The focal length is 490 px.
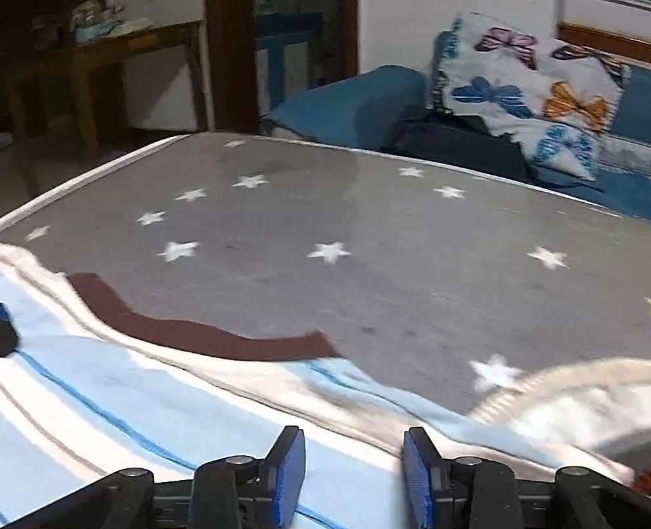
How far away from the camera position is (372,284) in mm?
277

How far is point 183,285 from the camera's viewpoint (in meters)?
0.284

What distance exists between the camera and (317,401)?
0.586 ft

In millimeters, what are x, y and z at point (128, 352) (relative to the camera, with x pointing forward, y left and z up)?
(207, 90, -38)

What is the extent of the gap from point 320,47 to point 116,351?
11.988 ft

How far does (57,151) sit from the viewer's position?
3195 millimetres

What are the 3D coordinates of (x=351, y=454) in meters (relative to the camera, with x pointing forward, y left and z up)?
(0.162, -0.009, -0.067)

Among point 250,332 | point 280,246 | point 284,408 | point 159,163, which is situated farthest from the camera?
point 159,163

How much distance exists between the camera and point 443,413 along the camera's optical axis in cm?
16.7

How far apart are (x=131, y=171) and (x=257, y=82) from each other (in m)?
2.408

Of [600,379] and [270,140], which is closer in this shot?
[600,379]

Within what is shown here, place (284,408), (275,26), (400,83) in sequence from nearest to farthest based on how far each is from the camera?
(284,408) < (400,83) < (275,26)

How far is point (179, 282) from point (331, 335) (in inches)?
4.23

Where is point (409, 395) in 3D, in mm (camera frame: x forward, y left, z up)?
(178, -32, -50)

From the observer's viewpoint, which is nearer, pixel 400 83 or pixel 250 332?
pixel 250 332

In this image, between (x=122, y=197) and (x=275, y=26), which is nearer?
(x=122, y=197)

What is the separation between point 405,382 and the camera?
0.210m

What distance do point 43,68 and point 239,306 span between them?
2.265 metres

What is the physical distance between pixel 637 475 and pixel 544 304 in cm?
11.8

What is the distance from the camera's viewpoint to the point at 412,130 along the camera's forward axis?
1.283 m

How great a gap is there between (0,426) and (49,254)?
0.635ft

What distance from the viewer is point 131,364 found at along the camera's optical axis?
0.201m

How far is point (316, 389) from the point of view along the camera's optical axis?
0.182 meters
